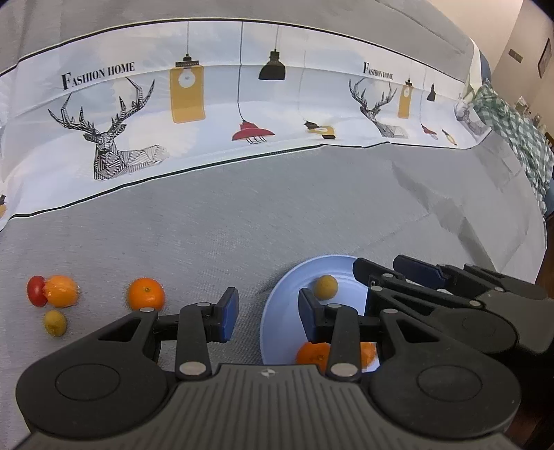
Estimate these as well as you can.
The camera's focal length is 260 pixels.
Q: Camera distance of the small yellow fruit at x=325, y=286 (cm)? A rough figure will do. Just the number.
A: 28
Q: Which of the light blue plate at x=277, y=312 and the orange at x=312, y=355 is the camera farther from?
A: light blue plate
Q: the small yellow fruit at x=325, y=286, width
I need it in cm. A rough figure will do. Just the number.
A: 3
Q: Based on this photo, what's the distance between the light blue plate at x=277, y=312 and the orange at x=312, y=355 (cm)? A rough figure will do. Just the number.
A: 6
